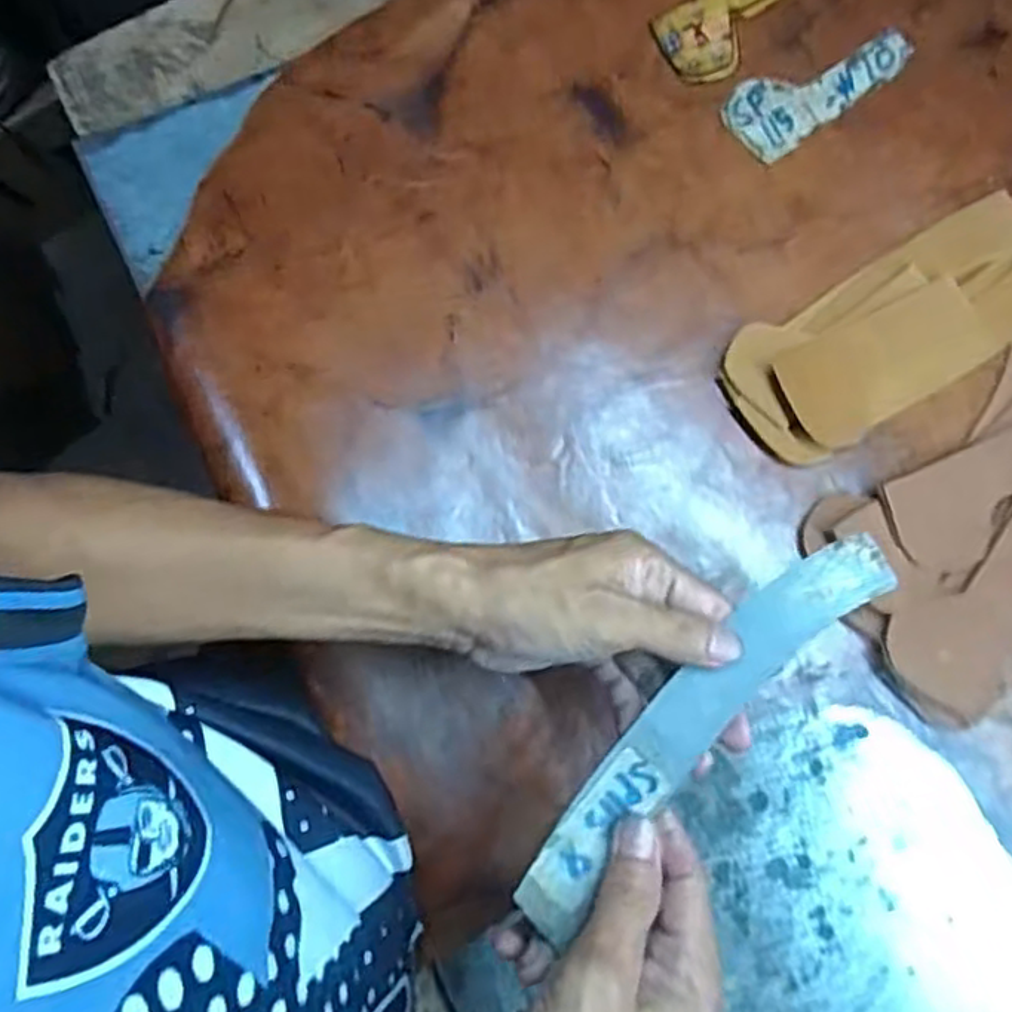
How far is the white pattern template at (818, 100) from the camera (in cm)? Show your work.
Endpoints: (738, 142), (894, 30)
Physical size: about 12.3 cm
Apparent size = sqrt((894 - 738)^2 + (142 - 30)^2) = 192 px
Focal length: about 840 px
Depth = focal length * physical size / apparent size = 840 * 12.3 / 192 = 53.8 cm
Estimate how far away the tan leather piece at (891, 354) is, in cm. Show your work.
Endpoints: (792, 414), (974, 300)
Physical size: about 12.5 cm
Apparent size = sqrt((974 - 792)^2 + (414 - 300)^2) = 215 px
Depth = focal length * physical size / apparent size = 840 * 12.5 / 215 = 48.8 cm
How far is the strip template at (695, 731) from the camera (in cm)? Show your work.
Endpoints: (869, 536), (522, 919)
Physical size: about 21.8 cm
Apparent size = sqrt((869 - 522)^2 + (919 - 536)^2) = 517 px
Depth = focal length * physical size / apparent size = 840 * 21.8 / 517 = 35.4 cm
